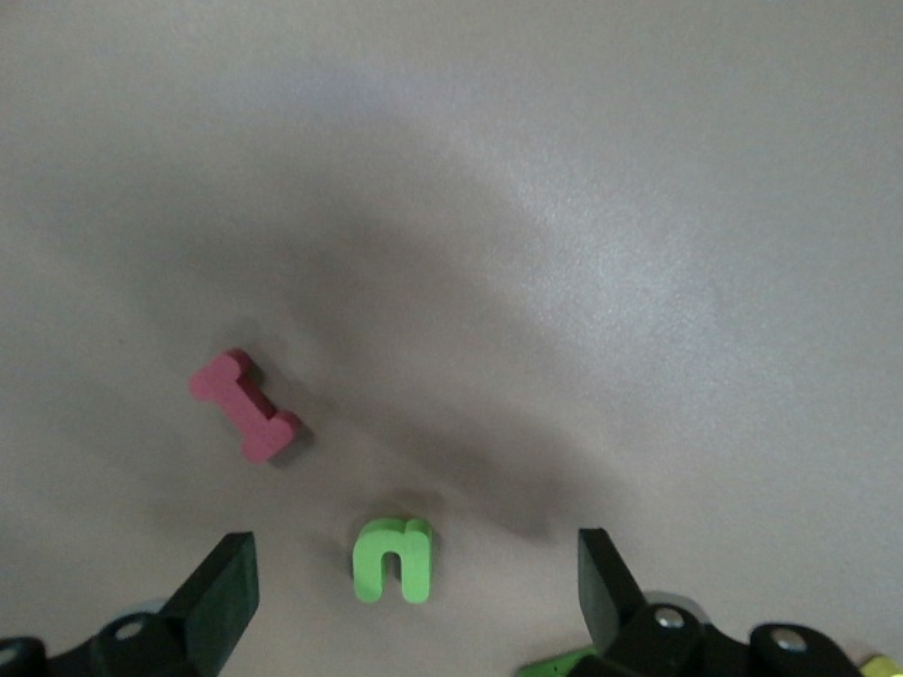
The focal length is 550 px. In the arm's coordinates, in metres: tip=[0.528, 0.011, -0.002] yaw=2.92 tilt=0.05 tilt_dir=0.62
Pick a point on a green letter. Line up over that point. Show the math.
Green letter: pixel (409, 539)
Spot straight below the gripper: (418, 539)
Offset right in the picture ≈ -0.002 m
Offset up in the picture ≈ 0.001 m
Picture right, in the arm's axes = (cos(yaw), sin(yaw)) = (cos(2.92), sin(2.92)) = (-0.976, 0.220)
Picture up, in the arm's axes = (-sin(yaw), cos(yaw)) = (-0.220, -0.976)
Move = offset right × picture right + offset up × picture up = -0.002 × (-0.976, 0.220) + 0.001 × (-0.220, -0.976) = (0.002, -0.001) m
Target = tip + move = (0.528, 0.011) + (0.002, -0.001) = (0.530, 0.010) m
Distance to move = √(0.002² + (-0.001)²) = 0.002 m
Lined up already (within 0.02 m)? 0.002 < 0.02, so yes
